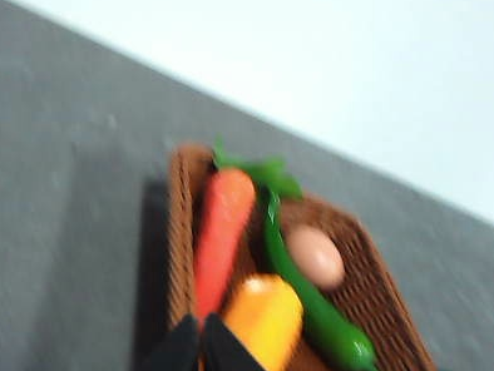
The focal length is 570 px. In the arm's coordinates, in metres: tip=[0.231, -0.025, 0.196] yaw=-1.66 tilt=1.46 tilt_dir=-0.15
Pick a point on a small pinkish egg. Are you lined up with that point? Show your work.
Small pinkish egg: at (316, 256)
Where the gripper would land, going straight down: below the picture
Error right in the picture ≈ 0.166 m
Error up in the picture ≈ 0.293 m
Picture right, in the arm's axes = (cos(yaw), sin(yaw)) = (cos(-1.66), sin(-1.66)) = (-0.089, -0.996)
Picture up, in the arm's axes = (-sin(yaw), cos(yaw)) = (0.996, -0.089)
Move = error right × picture right + error up × picture up = 0.166 × (-0.089, -0.996) + 0.293 × (0.996, -0.089) = (0.277, -0.191) m
Goal = tip + move = (0.231, -0.025) + (0.277, -0.191) = (0.508, -0.216) m
Length of the move = √(0.277² + (-0.191)²) = 0.336 m
Lined up (within 0.02 m)? 0.336 ≥ 0.02, so no
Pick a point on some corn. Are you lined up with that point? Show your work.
Corn: at (262, 322)
Where the gripper would land, going straight down: below the picture
Error right in the picture ≈ 0.097 m
Error up in the picture ≈ 0.169 m
Picture right, in the arm's axes = (cos(yaw), sin(yaw)) = (cos(-1.66), sin(-1.66)) = (-0.089, -0.996)
Picture up, in the arm's axes = (-sin(yaw), cos(yaw)) = (0.996, -0.089)
Move = error right × picture right + error up × picture up = 0.097 × (-0.089, -0.996) + 0.169 × (0.996, -0.089) = (0.160, -0.112) m
Goal = tip + move = (0.231, -0.025) + (0.160, -0.112) = (0.391, -0.137) m
Length of the move = √(0.160² + (-0.112)²) = 0.195 m
Lined up (within 0.02 m)? 0.195 ≥ 0.02, so no
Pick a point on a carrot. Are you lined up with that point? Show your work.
Carrot: at (222, 240)
Where the gripper would land, going straight down: below the picture
Error right in the picture ≈ 0.074 m
Error up in the picture ≈ 0.248 m
Picture right, in the arm's axes = (cos(yaw), sin(yaw)) = (cos(-1.66), sin(-1.66)) = (-0.089, -0.996)
Picture up, in the arm's axes = (-sin(yaw), cos(yaw)) = (0.996, -0.089)
Move = error right × picture right + error up × picture up = 0.074 × (-0.089, -0.996) + 0.248 × (0.996, -0.089) = (0.240, -0.096) m
Goal = tip + move = (0.231, -0.025) + (0.240, -0.096) = (0.471, -0.121) m
Length of the move = √(0.240² + (-0.096)²) = 0.258 m
Lined up (within 0.02 m)? 0.258 ≥ 0.02, so no
